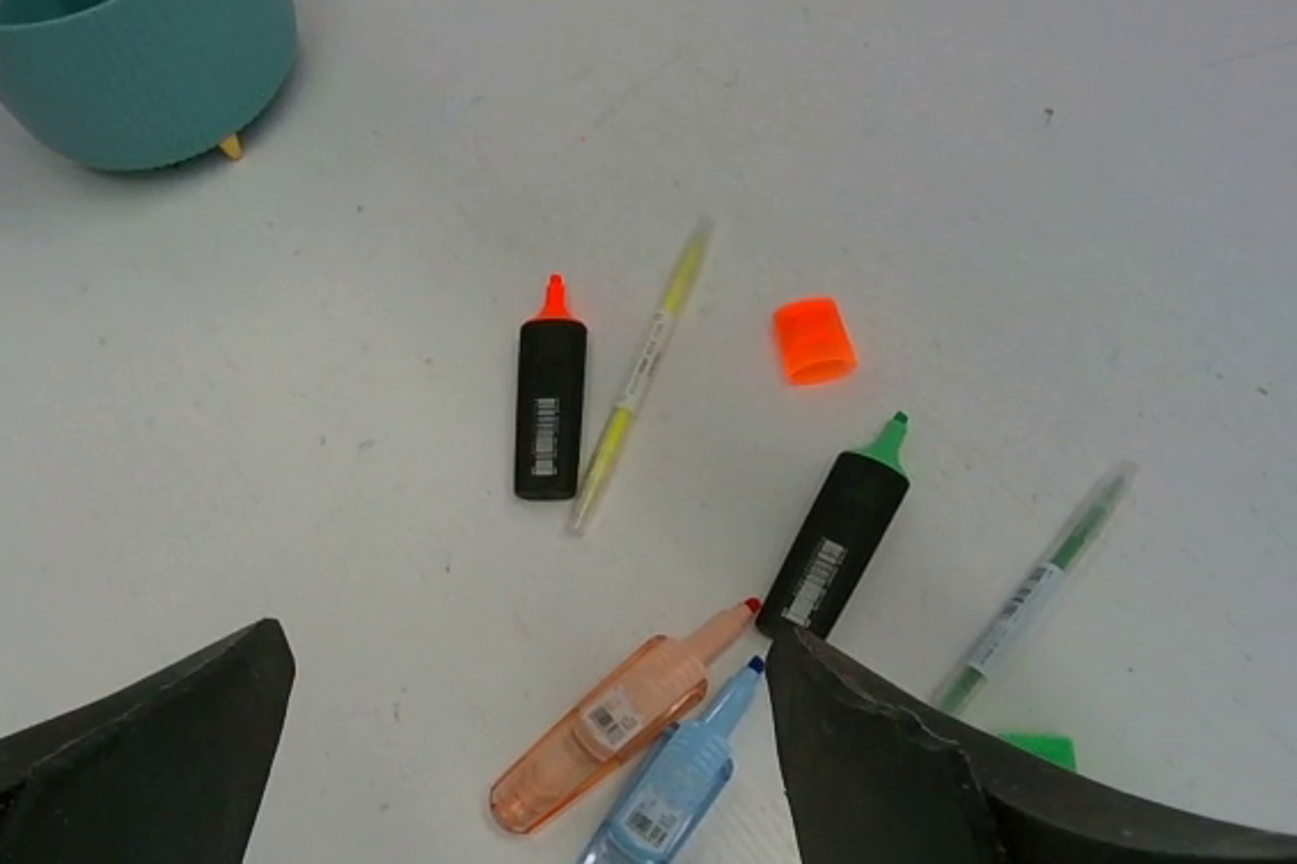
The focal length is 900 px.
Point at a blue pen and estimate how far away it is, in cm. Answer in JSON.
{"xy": [684, 775], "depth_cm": 29.1}
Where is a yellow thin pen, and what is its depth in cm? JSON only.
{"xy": [684, 278], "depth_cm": 37.4}
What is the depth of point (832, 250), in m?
0.376
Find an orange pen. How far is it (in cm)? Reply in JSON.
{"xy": [658, 684], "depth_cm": 30.4}
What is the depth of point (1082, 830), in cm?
6.9
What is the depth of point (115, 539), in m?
0.365
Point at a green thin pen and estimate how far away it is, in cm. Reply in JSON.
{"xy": [1085, 525], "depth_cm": 31.8}
